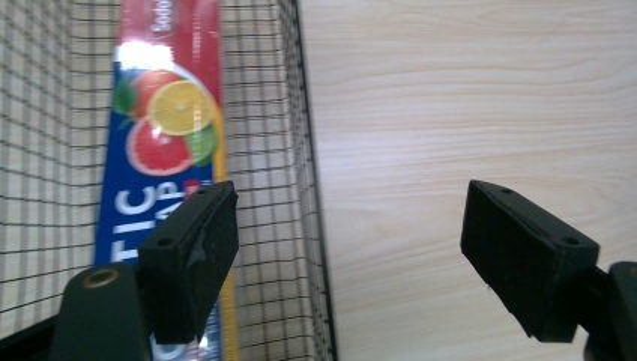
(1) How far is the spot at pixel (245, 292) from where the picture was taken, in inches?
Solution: Looks like 8.7 in.
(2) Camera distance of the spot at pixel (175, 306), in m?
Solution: About 0.067 m.
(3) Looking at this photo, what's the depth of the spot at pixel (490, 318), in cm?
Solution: Somewhere near 24.9 cm.
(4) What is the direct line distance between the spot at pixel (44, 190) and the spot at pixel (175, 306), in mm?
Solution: About 202 mm, straight-line.
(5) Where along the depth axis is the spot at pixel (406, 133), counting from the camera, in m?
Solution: Estimated at 0.261 m.
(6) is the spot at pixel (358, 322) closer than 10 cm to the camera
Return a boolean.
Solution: False
